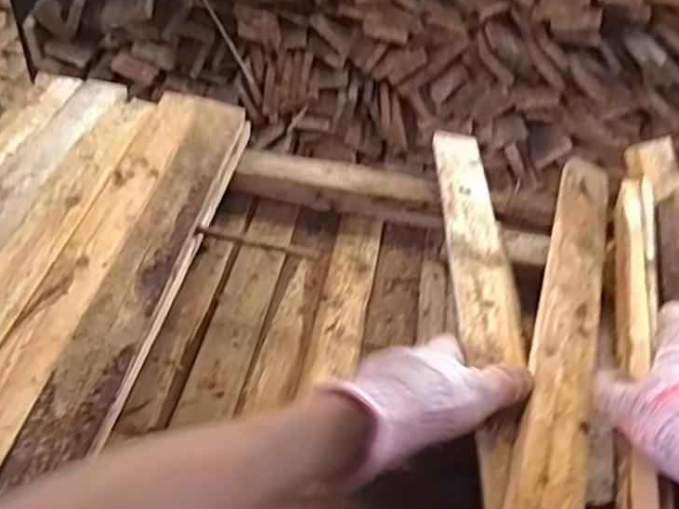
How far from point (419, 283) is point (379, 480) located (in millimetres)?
217

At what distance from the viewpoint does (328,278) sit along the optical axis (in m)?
0.611

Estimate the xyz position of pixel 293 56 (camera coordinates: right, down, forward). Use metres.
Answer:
(-0.084, -0.343, 1.298)

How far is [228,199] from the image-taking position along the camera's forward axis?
2.246ft

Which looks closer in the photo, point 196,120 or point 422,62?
point 196,120

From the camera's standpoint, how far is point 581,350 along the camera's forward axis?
0.487 metres

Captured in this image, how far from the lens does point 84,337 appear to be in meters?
0.447

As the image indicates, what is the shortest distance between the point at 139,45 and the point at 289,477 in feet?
3.638

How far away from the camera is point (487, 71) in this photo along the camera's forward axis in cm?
129.8

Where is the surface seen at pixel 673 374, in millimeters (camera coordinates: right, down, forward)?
(183, 68, 387)

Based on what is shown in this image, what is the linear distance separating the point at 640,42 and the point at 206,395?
42.38 inches

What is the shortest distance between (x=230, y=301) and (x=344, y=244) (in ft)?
0.419

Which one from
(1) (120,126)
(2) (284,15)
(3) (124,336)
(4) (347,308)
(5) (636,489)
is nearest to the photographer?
(5) (636,489)

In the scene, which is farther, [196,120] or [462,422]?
[196,120]

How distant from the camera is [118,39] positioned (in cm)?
128.6

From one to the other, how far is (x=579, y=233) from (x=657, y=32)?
82.2 centimetres

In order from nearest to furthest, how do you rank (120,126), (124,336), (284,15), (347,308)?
(124,336) < (347,308) < (120,126) < (284,15)

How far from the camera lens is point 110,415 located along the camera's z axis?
0.424 metres

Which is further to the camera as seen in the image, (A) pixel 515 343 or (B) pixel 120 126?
(B) pixel 120 126

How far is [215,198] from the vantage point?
0.609 metres

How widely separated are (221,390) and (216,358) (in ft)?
0.105

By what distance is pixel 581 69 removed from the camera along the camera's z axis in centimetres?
130.5

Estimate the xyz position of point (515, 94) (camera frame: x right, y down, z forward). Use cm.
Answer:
(30.8, -27.4, 130.1)
